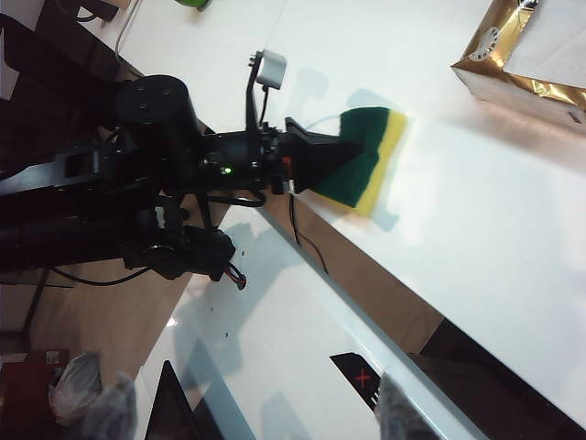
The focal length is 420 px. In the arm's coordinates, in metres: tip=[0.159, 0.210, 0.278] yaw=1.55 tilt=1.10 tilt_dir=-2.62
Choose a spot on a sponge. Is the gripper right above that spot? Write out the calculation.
Sponge: pixel (374, 156)
Where the gripper would land: (571, 370)
Offset right in the picture ≈ -0.135 m
Offset up in the picture ≈ 0.194 m
Picture right, in the arm's axes = (cos(yaw), sin(yaw)) = (cos(1.55), sin(1.55)) = (0.021, 1.000)
Picture up, in the arm's axes = (-sin(yaw), cos(yaw)) = (-1.000, 0.021)
Move = offset right × picture right + offset up × picture up = -0.135 × (0.021, 1.000) + 0.194 × (-1.000, 0.021) = (-0.197, -0.131) m
Target = tip + move = (0.159, 0.210) + (-0.197, -0.131) = (-0.038, 0.079) m
Length of the move = √((-0.197)² + (-0.131)²) = 0.237 m
Lined up (within 0.02 m)? 0.237 ≥ 0.02, so no
